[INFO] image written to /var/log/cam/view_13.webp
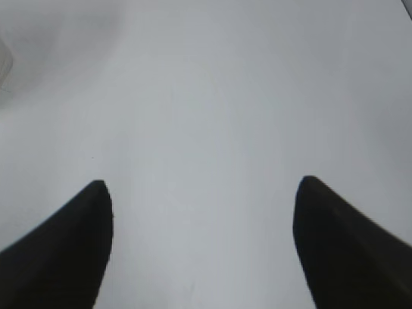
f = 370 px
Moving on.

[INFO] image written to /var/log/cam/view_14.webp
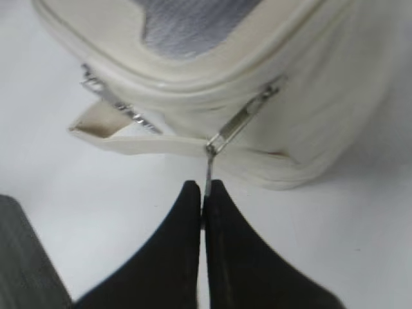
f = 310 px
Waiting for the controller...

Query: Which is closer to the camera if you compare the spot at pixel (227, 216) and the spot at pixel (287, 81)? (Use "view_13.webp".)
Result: The spot at pixel (227, 216).
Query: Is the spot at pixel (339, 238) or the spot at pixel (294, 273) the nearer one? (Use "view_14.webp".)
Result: The spot at pixel (294, 273).
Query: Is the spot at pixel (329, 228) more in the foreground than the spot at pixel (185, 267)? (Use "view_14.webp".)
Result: No.
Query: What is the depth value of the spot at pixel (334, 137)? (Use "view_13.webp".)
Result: Roughly 14.0 inches.
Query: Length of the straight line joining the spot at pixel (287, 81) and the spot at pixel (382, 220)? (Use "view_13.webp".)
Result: Roughly 6.5 inches.
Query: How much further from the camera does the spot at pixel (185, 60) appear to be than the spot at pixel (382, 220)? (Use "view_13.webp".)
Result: Roughly 4.0 inches.
